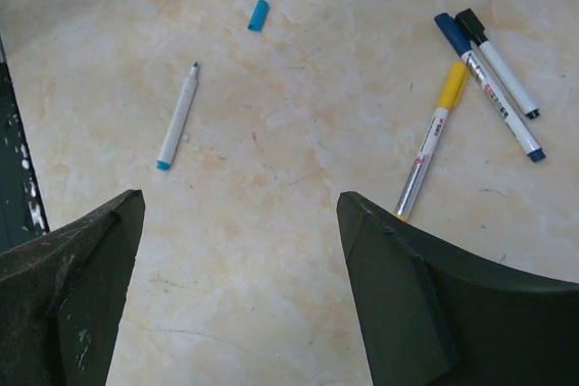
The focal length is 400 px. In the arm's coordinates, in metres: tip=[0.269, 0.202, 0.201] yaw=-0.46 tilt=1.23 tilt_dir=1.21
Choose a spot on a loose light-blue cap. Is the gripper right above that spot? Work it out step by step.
Loose light-blue cap: pixel (259, 15)
Where the gripper would land: (303, 245)
Offset right in the picture ≈ -0.034 m
Offset up in the picture ≈ 0.219 m
Picture right, in the arm's axes = (cos(yaw), sin(yaw)) = (cos(-0.46), sin(-0.46)) = (0.896, -0.444)
Picture up, in the arm's axes = (-sin(yaw), cos(yaw)) = (0.444, 0.896)
Move = offset right * picture right + offset up * picture up = -0.034 * (0.896, -0.444) + 0.219 * (0.444, 0.896) = (0.067, 0.211) m
Goal = tip + move = (0.269, 0.202) + (0.067, 0.211) = (0.336, 0.413) m
Length of the move = sqrt(0.067^2 + 0.211^2) = 0.221 m
Lined up (within 0.02 m)? 0.221 >= 0.02, so no
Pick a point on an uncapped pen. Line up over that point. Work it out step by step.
Uncapped pen: pixel (179, 114)
Where the gripper would land: (303, 245)
Offset right in the picture ≈ -0.113 m
Offset up in the picture ≈ 0.123 m
Picture right, in the arm's axes = (cos(yaw), sin(yaw)) = (cos(-0.46), sin(-0.46)) = (0.896, -0.444)
Picture up, in the arm's axes = (-sin(yaw), cos(yaw)) = (0.444, 0.896)
Move = offset right * picture right + offset up * picture up = -0.113 * (0.896, -0.444) + 0.123 * (0.444, 0.896) = (-0.047, 0.160) m
Goal = tip + move = (0.269, 0.202) + (-0.047, 0.160) = (0.222, 0.362) m
Length of the move = sqrt((-0.047)^2 + 0.160^2) = 0.167 m
Lined up to begin with (within 0.02 m)? 0.167 >= 0.02, so no
